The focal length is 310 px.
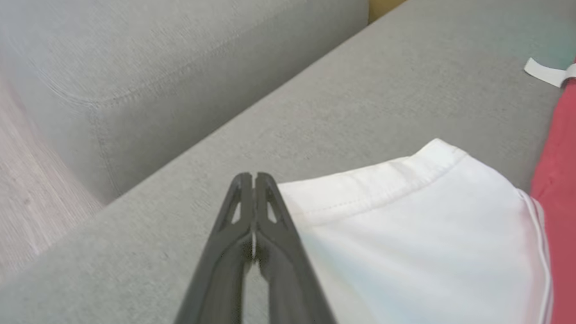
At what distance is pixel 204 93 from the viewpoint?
38.2 centimetres

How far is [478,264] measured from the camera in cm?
20.2

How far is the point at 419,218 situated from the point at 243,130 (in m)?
0.150

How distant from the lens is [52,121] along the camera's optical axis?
1.101 feet

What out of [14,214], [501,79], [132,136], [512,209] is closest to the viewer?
[512,209]

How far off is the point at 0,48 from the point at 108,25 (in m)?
0.183

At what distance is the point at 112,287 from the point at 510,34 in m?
0.438

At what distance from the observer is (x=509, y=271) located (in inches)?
7.94

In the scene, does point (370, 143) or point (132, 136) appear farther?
point (132, 136)

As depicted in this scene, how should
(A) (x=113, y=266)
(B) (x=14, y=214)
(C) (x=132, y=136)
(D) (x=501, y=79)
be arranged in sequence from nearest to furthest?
(A) (x=113, y=266) < (D) (x=501, y=79) < (C) (x=132, y=136) < (B) (x=14, y=214)

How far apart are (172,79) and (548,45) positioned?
402 millimetres

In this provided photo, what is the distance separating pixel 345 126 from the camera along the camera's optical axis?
0.263 m

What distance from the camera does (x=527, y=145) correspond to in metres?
0.253

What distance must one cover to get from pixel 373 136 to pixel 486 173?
0.080 metres

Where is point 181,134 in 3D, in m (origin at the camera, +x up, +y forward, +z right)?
(0.034, 0.379, -0.133)

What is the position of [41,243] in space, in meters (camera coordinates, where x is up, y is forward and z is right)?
(-0.155, 0.539, -0.467)

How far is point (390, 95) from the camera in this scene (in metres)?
0.286

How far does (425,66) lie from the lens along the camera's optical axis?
312 millimetres

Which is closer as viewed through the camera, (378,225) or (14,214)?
(378,225)

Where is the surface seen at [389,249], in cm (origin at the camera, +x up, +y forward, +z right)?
(-5.4, 19.9, 6.1)

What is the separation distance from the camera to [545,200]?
0.228m

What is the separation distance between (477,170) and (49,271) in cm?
30.5

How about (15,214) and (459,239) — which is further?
(15,214)
